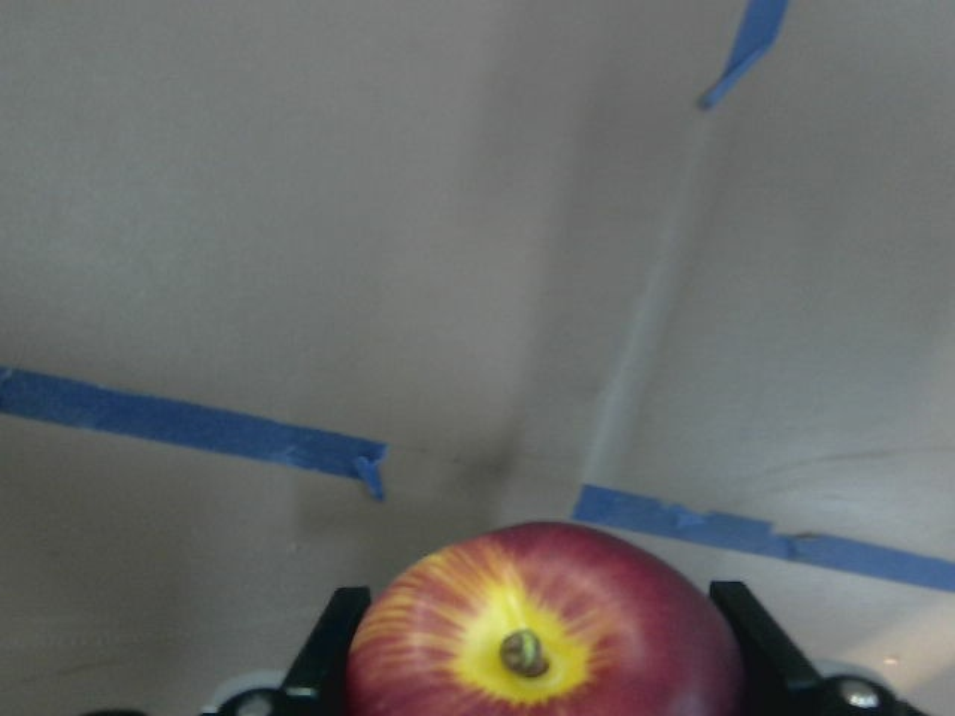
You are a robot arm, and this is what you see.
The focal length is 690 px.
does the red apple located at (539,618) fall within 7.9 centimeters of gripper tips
Yes
